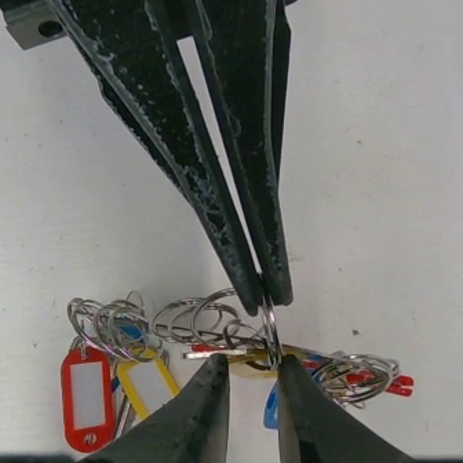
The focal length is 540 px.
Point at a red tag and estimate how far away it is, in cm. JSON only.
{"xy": [86, 375], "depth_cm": 25.1}
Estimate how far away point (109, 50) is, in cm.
9.5
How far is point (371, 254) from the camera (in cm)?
30.2
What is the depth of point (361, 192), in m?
0.307
